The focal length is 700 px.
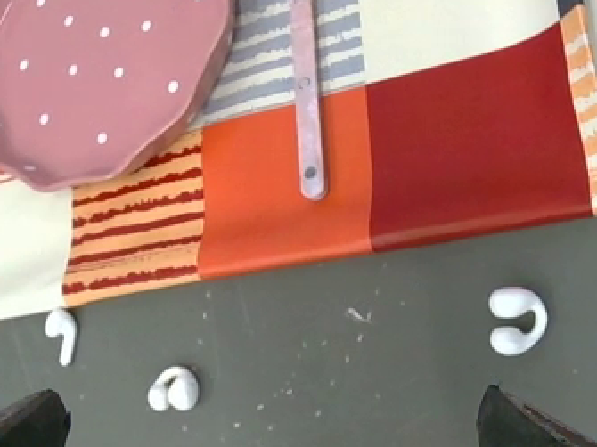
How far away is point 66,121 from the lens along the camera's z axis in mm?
412

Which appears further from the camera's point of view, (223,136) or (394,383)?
(223,136)

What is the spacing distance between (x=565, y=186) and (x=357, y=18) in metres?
0.13

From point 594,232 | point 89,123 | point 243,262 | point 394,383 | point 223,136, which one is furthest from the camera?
point 89,123

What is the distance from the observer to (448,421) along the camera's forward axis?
0.29 metres

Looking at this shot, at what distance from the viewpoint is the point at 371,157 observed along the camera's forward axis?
0.33 meters

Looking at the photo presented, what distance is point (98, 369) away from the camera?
37.8 centimetres

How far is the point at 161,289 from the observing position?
0.37 m

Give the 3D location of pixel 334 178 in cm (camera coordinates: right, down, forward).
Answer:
(1.7, -2.0, 33.6)

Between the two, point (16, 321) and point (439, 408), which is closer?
point (439, 408)

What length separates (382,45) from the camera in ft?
1.12

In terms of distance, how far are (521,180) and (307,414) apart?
0.14 meters

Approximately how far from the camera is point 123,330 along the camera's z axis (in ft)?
1.24

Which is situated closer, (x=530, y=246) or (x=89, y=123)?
(x=530, y=246)

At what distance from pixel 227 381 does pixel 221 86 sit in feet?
0.51

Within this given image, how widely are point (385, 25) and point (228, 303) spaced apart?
0.505 feet

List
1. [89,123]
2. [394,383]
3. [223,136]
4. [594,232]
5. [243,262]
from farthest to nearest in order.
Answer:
[89,123], [223,136], [243,262], [394,383], [594,232]

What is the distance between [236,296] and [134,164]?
0.297ft

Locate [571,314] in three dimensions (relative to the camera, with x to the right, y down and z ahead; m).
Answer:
(0.110, 0.037, 0.282)

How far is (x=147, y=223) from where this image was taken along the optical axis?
0.38 m

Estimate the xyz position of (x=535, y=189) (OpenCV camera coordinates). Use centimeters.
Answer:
(9.6, -1.3, 28.9)

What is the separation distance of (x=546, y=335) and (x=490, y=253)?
0.137 feet

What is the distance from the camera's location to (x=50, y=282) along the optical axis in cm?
40.0
